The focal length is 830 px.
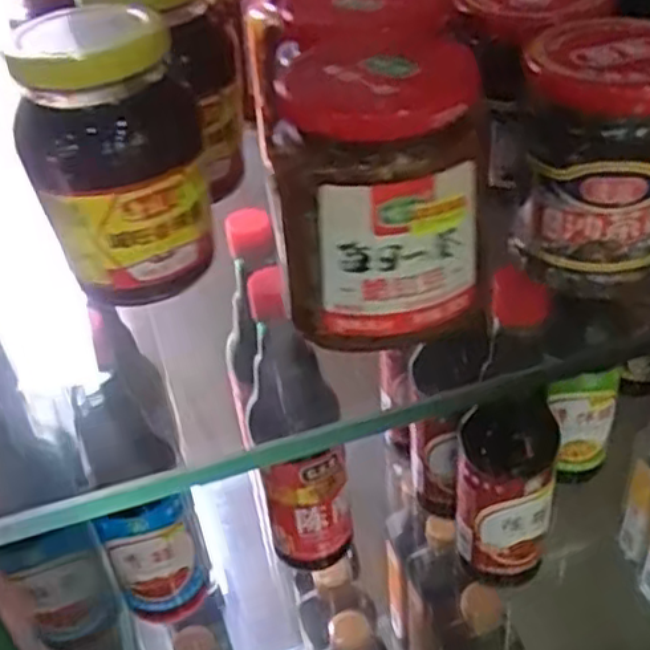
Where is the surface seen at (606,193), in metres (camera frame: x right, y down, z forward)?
(0.101, -0.047, 0.297)

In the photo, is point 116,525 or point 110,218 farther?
point 116,525

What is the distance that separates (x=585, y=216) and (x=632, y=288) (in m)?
0.04

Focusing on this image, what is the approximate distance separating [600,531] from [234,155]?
872mm

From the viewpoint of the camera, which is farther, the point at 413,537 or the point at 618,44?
the point at 413,537

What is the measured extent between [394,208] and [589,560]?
938 mm

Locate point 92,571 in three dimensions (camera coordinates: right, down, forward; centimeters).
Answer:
(-14.9, 15.8, 53.0)

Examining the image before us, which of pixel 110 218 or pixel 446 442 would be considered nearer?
pixel 110 218

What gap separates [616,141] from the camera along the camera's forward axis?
28.4 centimetres

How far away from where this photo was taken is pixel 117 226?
1.038 ft

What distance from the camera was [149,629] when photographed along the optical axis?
2.178 feet

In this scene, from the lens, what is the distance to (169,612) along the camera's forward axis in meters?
0.57

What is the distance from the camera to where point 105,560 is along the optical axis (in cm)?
53.0

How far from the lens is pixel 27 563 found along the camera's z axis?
50.2 cm

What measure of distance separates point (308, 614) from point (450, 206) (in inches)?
20.61

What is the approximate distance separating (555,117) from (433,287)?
0.246 ft

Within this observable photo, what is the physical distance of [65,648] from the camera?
551 mm

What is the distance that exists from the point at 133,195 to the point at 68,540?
28.3 centimetres

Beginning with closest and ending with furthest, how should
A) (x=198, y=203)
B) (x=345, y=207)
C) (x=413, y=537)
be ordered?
(x=345, y=207) < (x=198, y=203) < (x=413, y=537)

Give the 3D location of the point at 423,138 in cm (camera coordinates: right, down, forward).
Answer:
(3.1, -5.8, 26.0)

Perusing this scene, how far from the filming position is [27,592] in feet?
1.68

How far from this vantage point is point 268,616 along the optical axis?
85.1 centimetres

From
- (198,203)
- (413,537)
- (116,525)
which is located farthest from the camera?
(413,537)
